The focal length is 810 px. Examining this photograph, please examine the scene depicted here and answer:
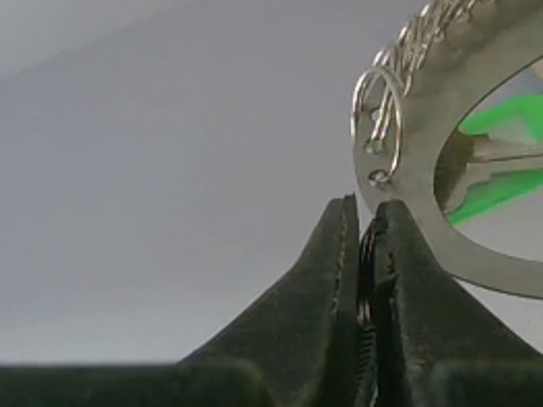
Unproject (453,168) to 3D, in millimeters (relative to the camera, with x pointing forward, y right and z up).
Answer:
(167, 38, 7)

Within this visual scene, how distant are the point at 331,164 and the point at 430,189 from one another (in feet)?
2.01

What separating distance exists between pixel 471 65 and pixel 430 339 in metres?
0.08

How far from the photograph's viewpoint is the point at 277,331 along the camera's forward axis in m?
0.09

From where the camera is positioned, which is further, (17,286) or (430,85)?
(17,286)

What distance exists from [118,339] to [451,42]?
0.62m

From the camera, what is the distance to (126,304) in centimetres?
74.1

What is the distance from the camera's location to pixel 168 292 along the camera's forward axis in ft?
2.44

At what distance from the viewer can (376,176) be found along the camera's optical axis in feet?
0.52

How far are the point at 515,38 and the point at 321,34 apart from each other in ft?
2.29

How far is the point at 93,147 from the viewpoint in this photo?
0.80m

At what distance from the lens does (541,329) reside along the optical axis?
688 mm

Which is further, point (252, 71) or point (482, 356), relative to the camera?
point (252, 71)

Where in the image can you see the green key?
[521,160]

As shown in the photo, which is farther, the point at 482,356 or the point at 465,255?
the point at 465,255

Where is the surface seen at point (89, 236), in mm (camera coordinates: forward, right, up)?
(766, -162, -28)

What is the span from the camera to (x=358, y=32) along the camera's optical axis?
0.82m

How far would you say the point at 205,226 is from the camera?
2.497 ft
